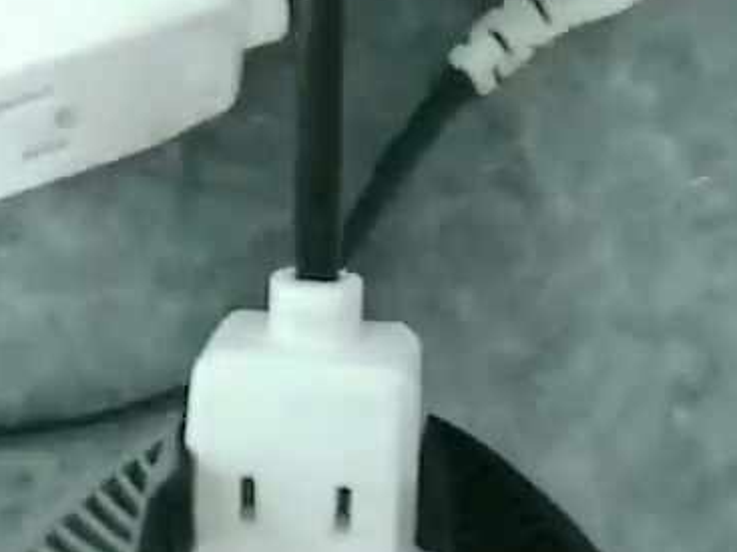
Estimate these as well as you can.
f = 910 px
In the real scene, the spot at (115, 318) and the spot at (223, 418) are separated by 3 centimeters, point to point.
In the real scene, the white outlet socket at (302, 510) and the spot at (448, 518) are separated by 2 centimeters, point to point.
In the real scene, the spot at (171, 452) and the spot at (378, 524) are separated by 3 centimeters, point to point.
Depth-wise, the spot at (115, 318) exceeds the white outlet socket at (302, 510) by 2 centimeters.
